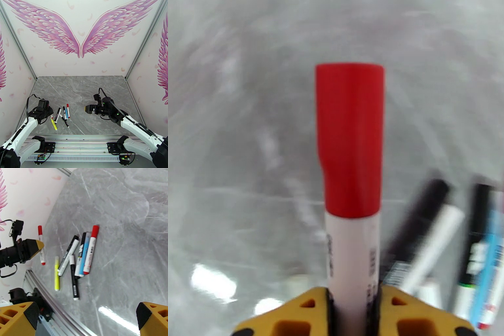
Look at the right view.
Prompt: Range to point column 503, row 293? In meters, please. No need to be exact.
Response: That's 0.20 m.

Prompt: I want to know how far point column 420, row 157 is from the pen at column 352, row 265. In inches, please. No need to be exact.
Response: Around 5 in.

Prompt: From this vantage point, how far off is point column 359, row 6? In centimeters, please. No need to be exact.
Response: Point column 359, row 6 sits about 19 cm away.

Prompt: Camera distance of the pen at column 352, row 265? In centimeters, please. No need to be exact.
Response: About 7 cm from the camera.

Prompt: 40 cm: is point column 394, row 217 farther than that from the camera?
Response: no

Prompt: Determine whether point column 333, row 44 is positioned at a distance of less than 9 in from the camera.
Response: yes

